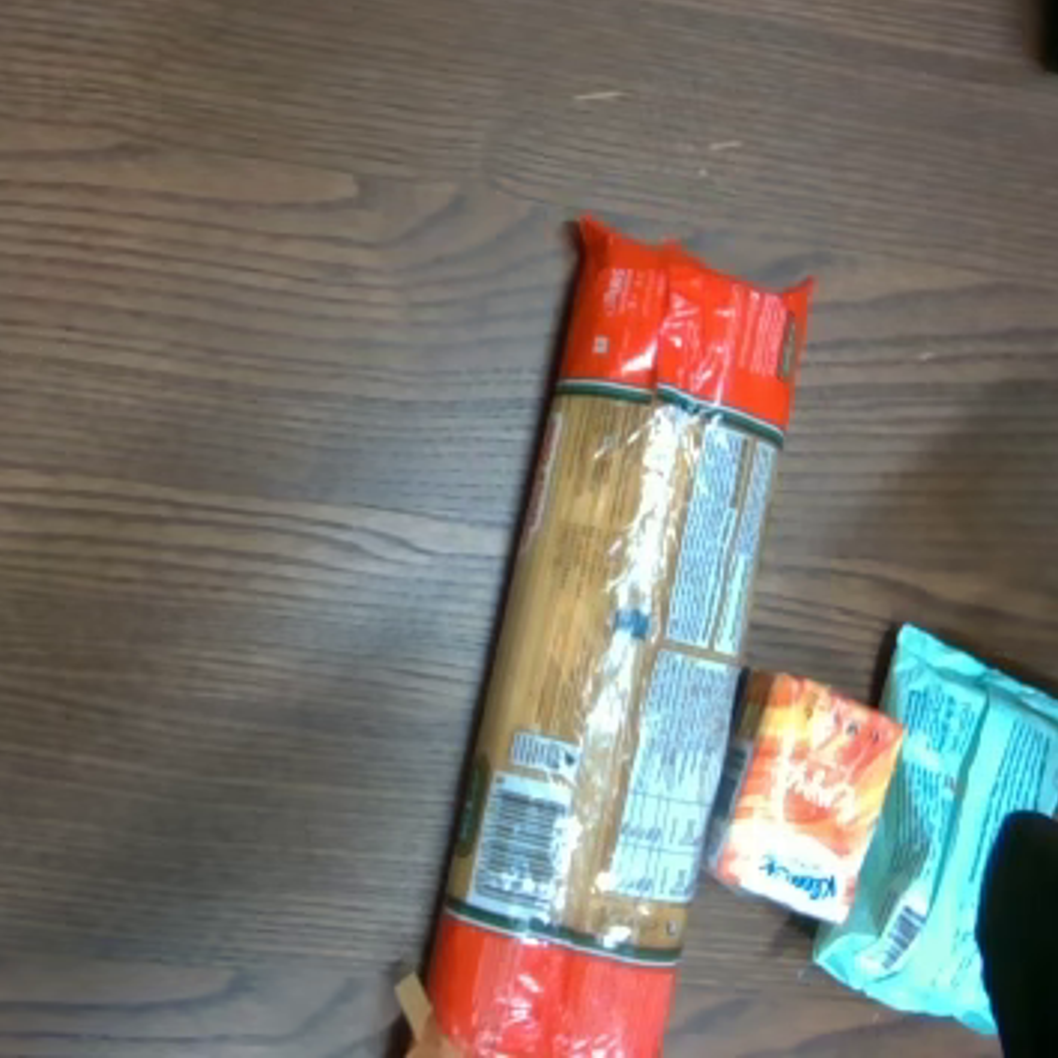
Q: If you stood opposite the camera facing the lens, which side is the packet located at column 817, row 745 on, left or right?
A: left
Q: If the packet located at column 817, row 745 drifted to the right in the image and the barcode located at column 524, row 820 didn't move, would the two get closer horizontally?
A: no
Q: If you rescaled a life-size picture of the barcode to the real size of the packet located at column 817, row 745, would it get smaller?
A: no
